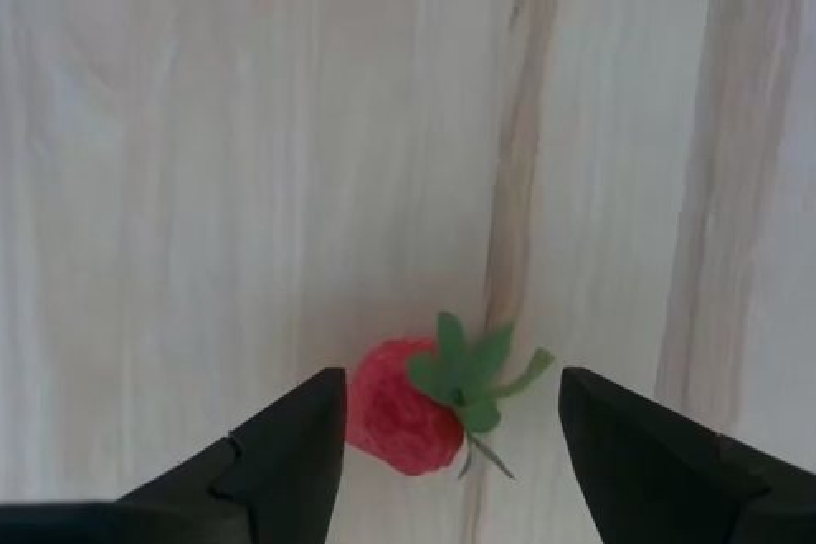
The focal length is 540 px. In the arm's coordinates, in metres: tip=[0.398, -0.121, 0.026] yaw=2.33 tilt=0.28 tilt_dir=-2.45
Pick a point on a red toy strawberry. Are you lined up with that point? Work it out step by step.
Red toy strawberry: at (403, 425)
Spot straight below the gripper: (448, 373)
Offset right in the picture ~ -0.011 m
Offset up in the picture ~ -0.012 m
Picture right, in the arm's axes = (cos(yaw), sin(yaw)) = (cos(2.33), sin(2.33)) = (-0.688, 0.725)
Picture up, in the arm's axes = (-sin(yaw), cos(yaw)) = (-0.725, -0.688)
Move = offset right * picture right + offset up * picture up = -0.011 * (-0.688, 0.725) + (-0.012) * (-0.725, -0.688) = (0.016, 0.000) m
Goal = tip + move = (0.398, -0.121) + (0.016, 0.000) = (0.414, -0.121) m
Length of the move = sqrt(0.016**2 + 0.000**2) = 0.016 m
Lined up (within 0.02 m)? 0.016 < 0.02, so yes
